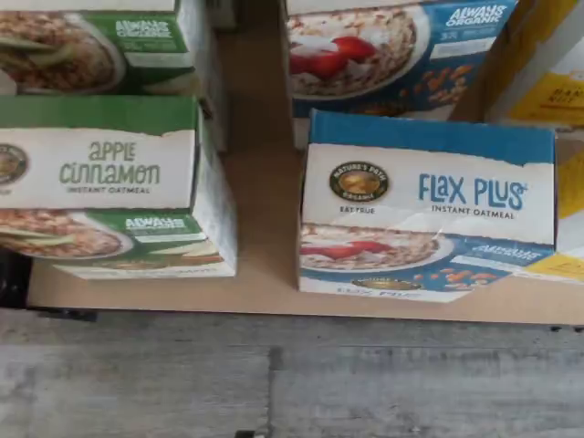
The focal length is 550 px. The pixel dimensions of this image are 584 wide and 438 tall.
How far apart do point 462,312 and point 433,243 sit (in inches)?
7.98

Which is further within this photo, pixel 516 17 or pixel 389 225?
pixel 516 17

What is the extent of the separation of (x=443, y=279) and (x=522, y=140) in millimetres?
109

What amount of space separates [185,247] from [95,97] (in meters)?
0.099

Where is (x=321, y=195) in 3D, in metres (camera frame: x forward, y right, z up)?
(0.269, 0.011, 0.016)

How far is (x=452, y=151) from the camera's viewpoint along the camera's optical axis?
0.896 feet

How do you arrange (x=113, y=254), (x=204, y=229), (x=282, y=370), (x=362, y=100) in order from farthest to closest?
(x=282, y=370), (x=362, y=100), (x=113, y=254), (x=204, y=229)

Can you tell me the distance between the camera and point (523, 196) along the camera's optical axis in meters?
0.268

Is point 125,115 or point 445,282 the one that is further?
point 445,282

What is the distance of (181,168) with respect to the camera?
0.273 metres

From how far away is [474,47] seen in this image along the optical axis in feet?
1.099

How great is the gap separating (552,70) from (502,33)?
15.3 cm

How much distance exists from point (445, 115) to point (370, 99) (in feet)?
0.260

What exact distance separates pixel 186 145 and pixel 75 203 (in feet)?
0.198

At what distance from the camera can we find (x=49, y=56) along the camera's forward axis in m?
0.335

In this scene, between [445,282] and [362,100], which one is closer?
[445,282]

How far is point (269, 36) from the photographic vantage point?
1.676 ft

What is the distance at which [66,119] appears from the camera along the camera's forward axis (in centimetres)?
27.9

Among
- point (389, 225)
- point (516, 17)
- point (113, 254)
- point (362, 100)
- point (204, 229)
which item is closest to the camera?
point (389, 225)

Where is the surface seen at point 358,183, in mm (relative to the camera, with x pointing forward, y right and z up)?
(269, 29, 22)

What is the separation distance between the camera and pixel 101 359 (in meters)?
0.529

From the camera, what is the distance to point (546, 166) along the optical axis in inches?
10.75

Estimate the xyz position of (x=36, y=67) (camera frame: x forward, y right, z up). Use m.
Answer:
(0.349, -0.166, 0.101)
